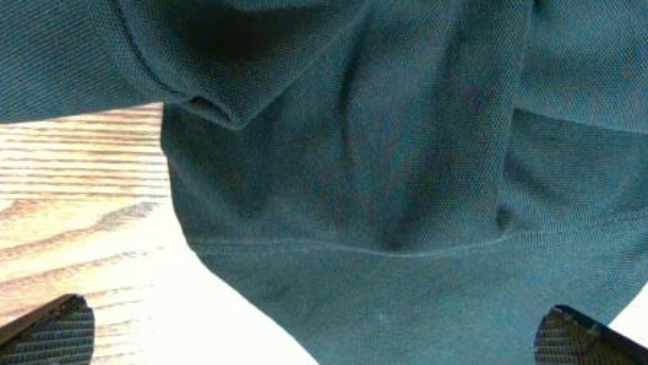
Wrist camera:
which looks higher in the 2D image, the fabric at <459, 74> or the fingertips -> the fabric at <459, 74>
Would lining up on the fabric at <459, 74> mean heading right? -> yes
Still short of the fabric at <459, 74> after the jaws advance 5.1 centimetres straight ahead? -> yes
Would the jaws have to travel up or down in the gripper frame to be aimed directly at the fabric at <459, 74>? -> up
